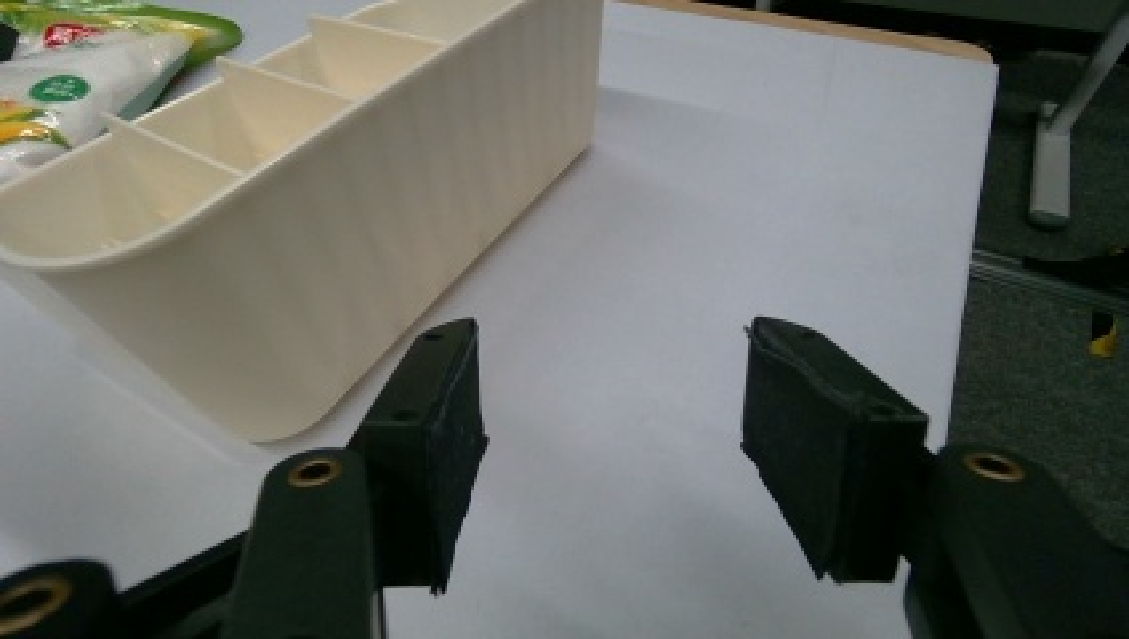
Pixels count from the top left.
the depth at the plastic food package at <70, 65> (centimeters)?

About 31.7 centimeters.

